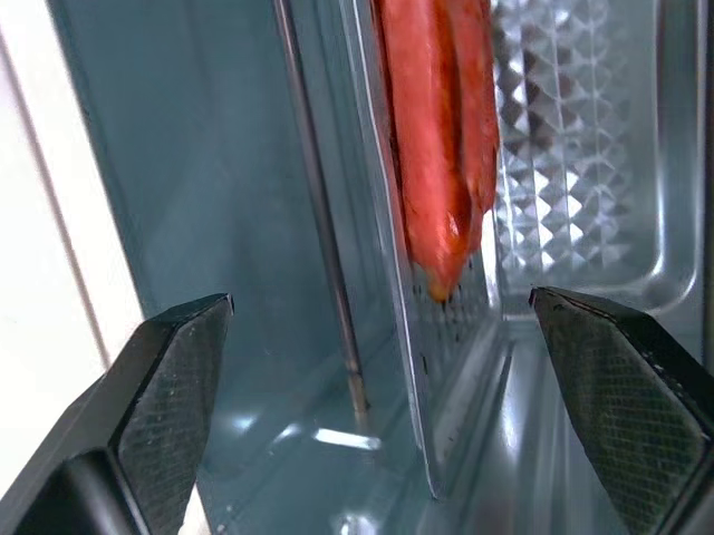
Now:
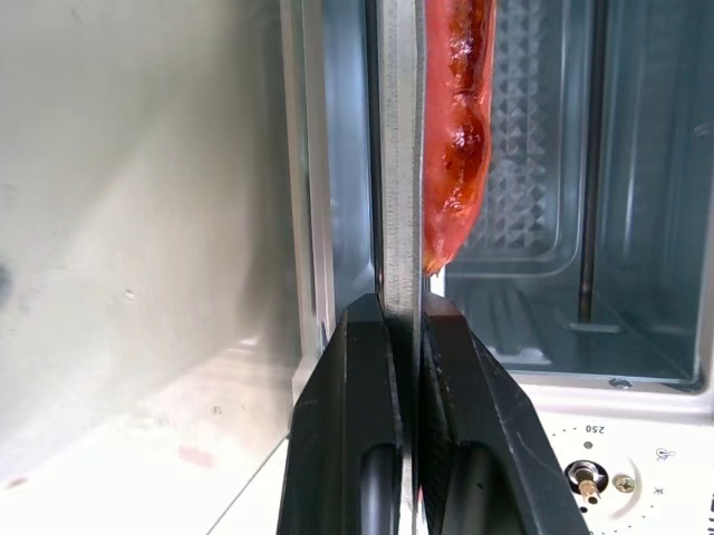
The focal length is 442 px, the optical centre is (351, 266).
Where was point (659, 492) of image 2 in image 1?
out of view
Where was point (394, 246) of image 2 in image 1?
moved
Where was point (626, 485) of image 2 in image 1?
out of view
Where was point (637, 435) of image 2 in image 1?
out of view
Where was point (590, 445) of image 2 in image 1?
out of view
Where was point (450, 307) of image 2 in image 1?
on the gripper
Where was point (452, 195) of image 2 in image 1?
moved
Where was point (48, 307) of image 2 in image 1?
out of view
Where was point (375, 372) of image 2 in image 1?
on the gripper
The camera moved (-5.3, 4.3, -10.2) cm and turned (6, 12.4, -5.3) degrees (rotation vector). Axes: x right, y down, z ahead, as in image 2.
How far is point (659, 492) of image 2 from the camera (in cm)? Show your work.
Same point in image 1: out of view, so can't triangulate
Depth by eye ~ 19.3 cm
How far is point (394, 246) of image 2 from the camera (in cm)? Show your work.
Same point in image 1: it moved, so can't triangulate
Depth by eye ~ 7.7 cm
